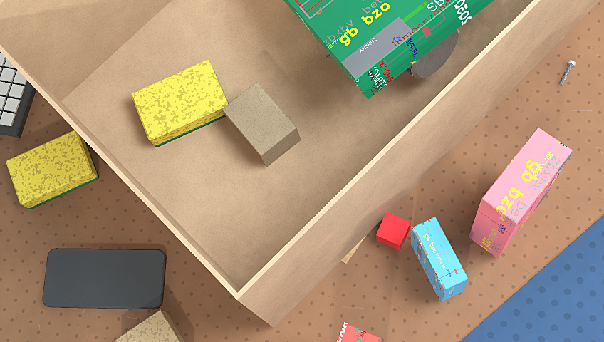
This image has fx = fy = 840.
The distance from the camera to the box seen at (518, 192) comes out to 793 millimetres.
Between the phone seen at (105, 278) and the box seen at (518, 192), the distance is 486 millimetres.
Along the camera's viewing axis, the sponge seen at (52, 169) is 1010 millimetres out.
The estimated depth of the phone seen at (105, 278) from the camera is 984 millimetres.
